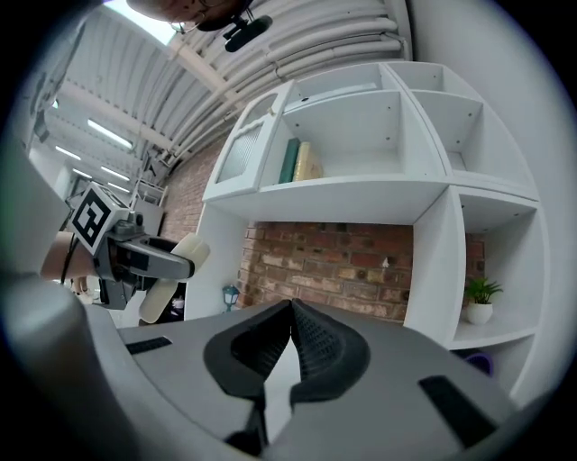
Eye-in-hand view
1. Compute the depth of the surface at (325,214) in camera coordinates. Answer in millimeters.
436 millimeters.
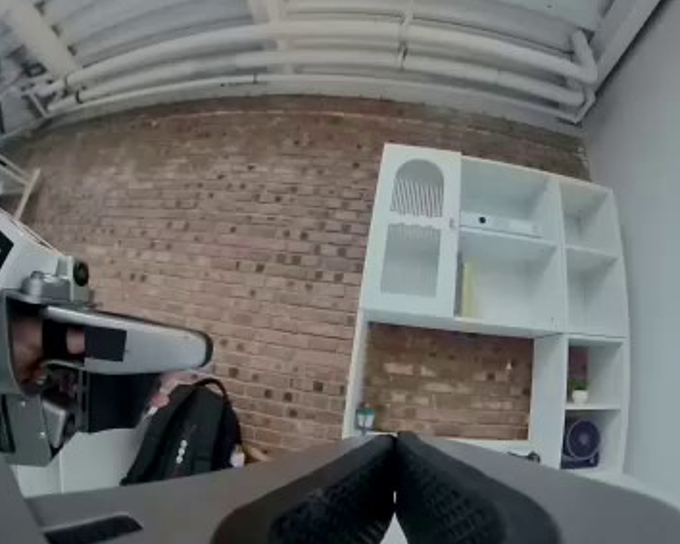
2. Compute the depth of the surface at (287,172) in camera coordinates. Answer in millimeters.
1542 millimeters.
